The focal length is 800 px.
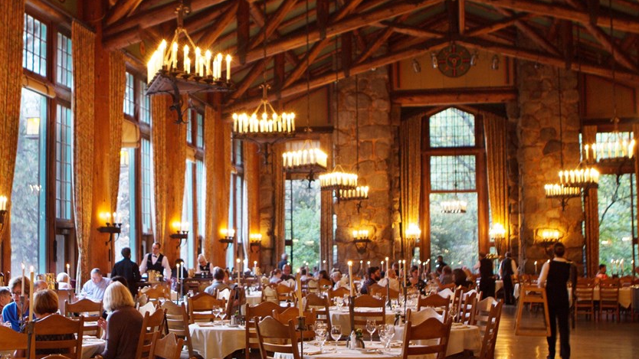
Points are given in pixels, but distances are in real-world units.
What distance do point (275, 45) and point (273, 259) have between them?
8.79 m

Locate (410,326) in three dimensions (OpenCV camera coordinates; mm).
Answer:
(609, 1001, 5494)

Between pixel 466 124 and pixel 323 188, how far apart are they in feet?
29.5

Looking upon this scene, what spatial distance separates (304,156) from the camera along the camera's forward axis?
16823 millimetres

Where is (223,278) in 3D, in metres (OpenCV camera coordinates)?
(-1.77, 1.82, 14.55)

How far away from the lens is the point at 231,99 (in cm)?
2230

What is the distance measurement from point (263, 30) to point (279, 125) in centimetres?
631

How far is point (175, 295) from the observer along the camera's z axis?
42.0 ft

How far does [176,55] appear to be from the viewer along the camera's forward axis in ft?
26.1

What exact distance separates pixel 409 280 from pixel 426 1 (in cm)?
631

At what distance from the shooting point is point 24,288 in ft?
26.5

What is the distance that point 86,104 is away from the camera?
44.9 feet

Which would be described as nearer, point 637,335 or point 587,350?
point 587,350

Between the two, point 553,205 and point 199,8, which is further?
point 553,205

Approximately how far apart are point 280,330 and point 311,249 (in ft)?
65.8

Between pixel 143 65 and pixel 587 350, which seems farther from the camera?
pixel 143 65

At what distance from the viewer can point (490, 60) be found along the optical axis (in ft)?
77.9

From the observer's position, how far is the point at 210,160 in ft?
68.1

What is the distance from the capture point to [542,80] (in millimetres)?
22889

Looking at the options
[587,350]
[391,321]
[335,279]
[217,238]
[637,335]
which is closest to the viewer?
[391,321]

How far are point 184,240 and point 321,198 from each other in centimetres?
615

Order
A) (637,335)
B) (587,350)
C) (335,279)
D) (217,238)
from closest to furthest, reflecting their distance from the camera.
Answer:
(587,350)
(637,335)
(335,279)
(217,238)

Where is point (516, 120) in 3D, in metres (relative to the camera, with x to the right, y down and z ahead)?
(5.60, -1.69, 23.72)
